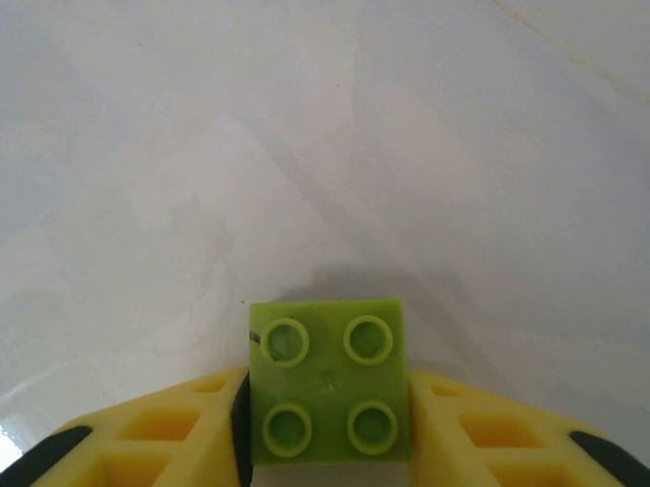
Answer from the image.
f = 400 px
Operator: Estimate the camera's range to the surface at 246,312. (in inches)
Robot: 4.0 in
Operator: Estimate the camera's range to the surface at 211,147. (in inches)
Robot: 4.3 in
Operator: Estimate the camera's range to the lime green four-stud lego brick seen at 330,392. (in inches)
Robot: 3.1 in
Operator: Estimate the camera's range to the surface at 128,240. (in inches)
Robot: 4.1 in
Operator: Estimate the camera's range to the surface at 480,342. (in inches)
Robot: 3.9 in
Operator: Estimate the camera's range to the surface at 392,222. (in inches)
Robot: 4.1 in
